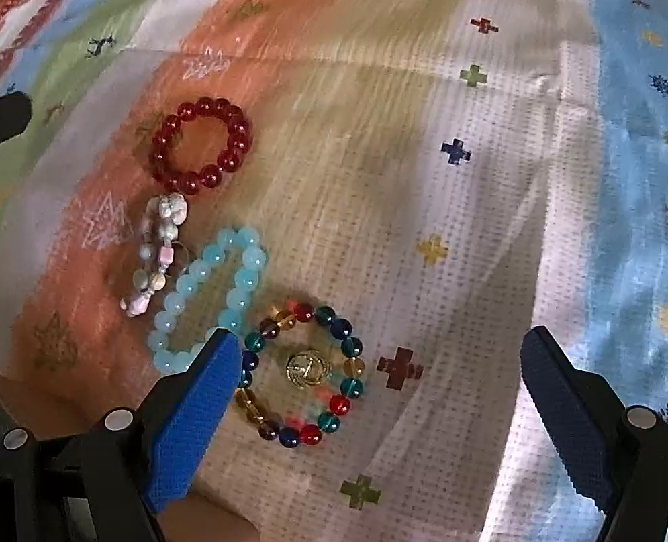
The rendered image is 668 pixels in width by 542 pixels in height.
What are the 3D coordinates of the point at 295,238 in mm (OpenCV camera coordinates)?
(-19, -16, 205)

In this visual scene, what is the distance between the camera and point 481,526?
5.52 inches

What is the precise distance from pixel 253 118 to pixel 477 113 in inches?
5.30

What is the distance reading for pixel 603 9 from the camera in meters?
0.230

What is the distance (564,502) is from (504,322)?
0.091 metres

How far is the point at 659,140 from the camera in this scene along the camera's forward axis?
189 mm

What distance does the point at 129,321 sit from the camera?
0.206m

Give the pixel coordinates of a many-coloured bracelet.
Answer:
[305,375]

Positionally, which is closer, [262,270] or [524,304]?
[524,304]

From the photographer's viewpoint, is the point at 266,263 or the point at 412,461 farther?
the point at 266,263

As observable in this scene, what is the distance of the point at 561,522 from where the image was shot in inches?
5.44

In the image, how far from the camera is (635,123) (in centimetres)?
19.4

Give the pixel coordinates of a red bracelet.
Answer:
(201, 154)

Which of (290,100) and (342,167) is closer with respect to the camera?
(342,167)

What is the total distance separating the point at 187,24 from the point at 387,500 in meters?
0.362

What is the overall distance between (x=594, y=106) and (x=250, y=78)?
0.225 meters

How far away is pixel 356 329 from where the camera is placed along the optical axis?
0.187 m

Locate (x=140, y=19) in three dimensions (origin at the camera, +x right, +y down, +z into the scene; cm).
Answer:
(-19.0, -22.5, 30.2)

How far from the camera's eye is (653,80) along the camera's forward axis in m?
0.203

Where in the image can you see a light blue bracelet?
(211, 302)
